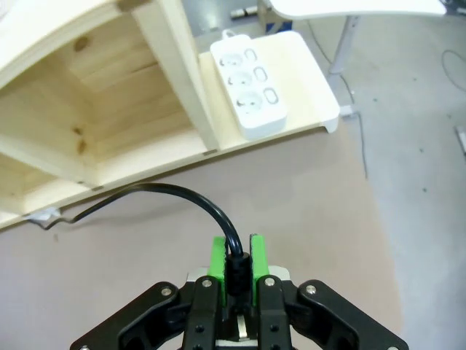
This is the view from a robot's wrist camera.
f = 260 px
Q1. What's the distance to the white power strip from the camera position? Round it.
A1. Roughly 37 cm

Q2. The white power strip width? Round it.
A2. Roughly 7 cm

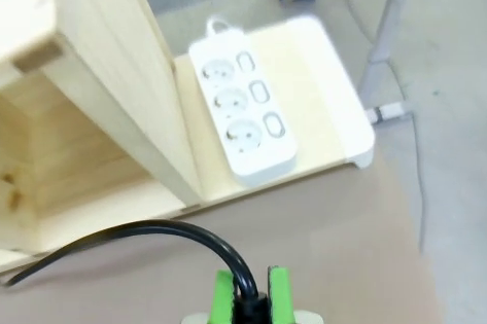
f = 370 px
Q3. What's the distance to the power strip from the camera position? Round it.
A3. Roughly 38 cm

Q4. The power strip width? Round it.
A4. Roughly 7 cm

